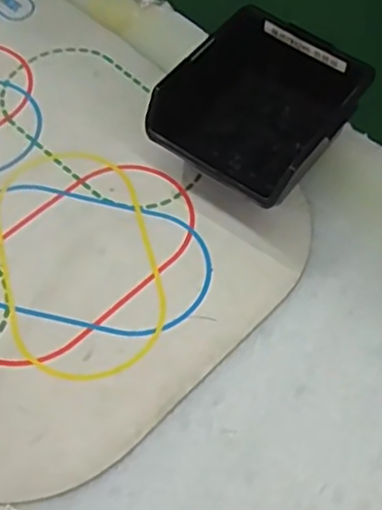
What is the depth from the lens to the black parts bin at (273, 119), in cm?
49.2
